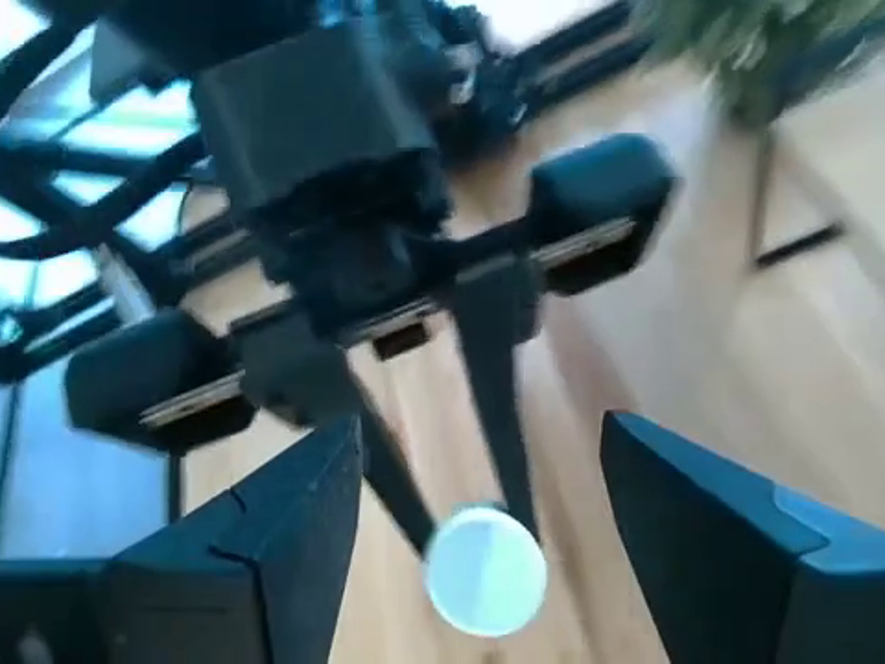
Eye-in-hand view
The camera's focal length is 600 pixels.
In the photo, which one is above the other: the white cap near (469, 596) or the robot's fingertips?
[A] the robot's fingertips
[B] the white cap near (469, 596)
[A] the robot's fingertips
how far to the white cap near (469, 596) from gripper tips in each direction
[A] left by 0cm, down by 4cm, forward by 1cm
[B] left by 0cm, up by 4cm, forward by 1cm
[A] left by 0cm, down by 4cm, forward by 1cm
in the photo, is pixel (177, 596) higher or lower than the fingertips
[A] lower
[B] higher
[A] lower
